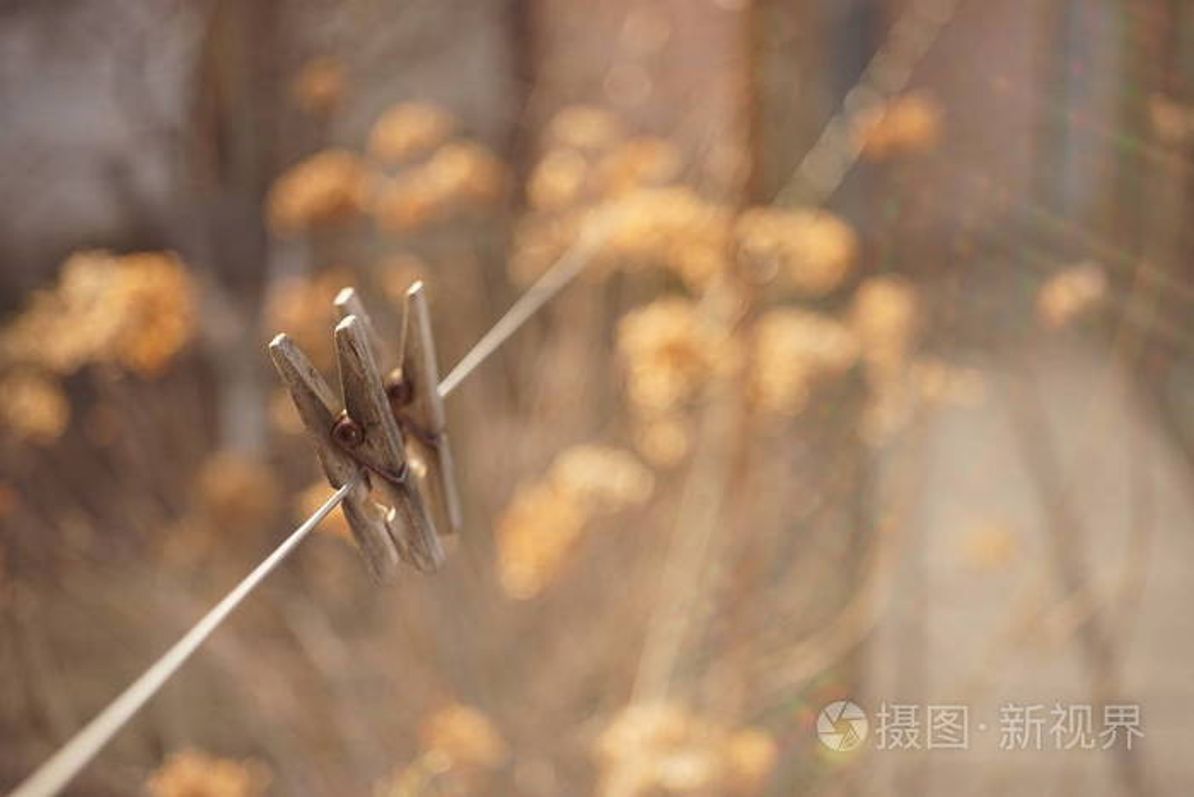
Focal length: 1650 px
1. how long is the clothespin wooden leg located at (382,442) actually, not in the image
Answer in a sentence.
The actual length of the clothespin wooden leg located at (382,442) is close to 2.7 in.
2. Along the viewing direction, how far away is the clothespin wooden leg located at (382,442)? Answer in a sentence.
Relative to the camera, the clothespin wooden leg located at (382,442) sits at a depth of 17.3 in.
